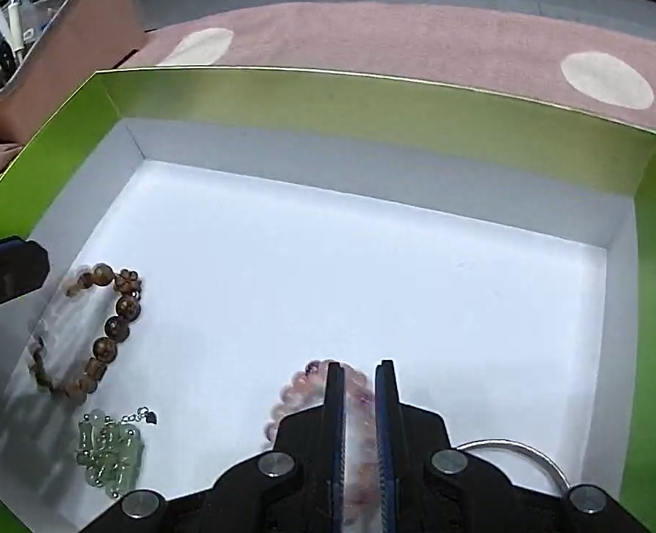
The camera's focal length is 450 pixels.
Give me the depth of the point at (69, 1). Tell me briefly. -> The point at (69, 1) sits 11.2 inches from the camera.
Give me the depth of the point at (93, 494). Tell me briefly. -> The point at (93, 494) sits 6.2 inches from the camera.
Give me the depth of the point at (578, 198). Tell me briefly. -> The point at (578, 198) sits 6.4 inches from the camera.
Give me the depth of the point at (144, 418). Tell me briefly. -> The point at (144, 418) sits 6.9 inches from the camera.
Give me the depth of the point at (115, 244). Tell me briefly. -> The point at (115, 244) sits 9.2 inches from the camera.
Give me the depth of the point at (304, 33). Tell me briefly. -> The point at (304, 33) sits 12.7 inches from the camera.
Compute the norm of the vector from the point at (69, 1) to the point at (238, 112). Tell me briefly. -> The estimated distance from the point at (238, 112) to the point at (69, 1) is 9.8 inches.
